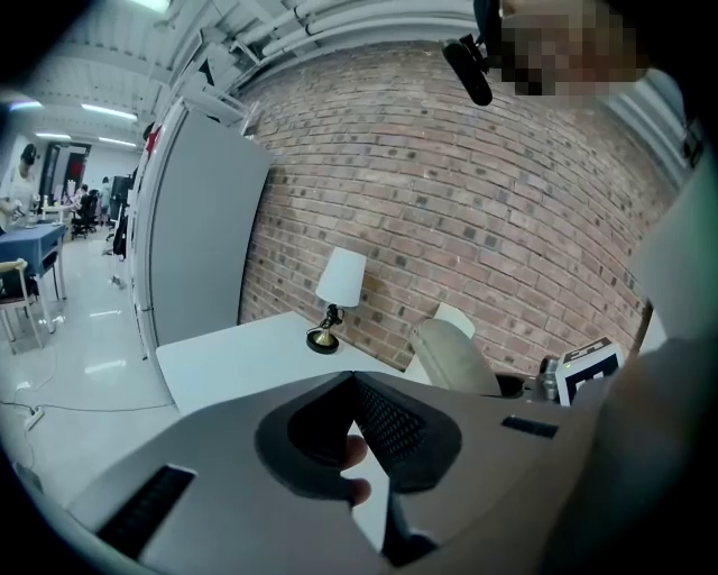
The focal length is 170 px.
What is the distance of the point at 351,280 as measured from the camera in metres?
0.556

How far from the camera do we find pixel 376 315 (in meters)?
0.679

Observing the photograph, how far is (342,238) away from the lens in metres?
0.704

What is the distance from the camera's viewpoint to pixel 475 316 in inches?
21.17

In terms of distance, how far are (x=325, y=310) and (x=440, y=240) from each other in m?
0.562

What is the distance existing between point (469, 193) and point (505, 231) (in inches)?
7.39

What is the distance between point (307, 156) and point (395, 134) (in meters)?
0.454

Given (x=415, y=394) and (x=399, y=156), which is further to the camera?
(x=399, y=156)

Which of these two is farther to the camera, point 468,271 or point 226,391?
point 468,271

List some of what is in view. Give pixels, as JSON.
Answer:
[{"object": "glasses case", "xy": [453, 358]}]

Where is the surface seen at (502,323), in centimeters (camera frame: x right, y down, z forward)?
(52.5, 13.7, 50.0)

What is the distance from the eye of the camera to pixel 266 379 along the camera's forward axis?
40.2 centimetres

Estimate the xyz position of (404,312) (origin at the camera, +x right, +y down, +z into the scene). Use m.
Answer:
(0.179, 0.101, 0.635)

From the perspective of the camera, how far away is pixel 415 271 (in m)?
0.607

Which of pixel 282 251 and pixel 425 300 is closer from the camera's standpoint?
pixel 425 300

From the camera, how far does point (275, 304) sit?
0.897 meters

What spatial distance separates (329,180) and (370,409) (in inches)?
33.49

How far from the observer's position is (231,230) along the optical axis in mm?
724
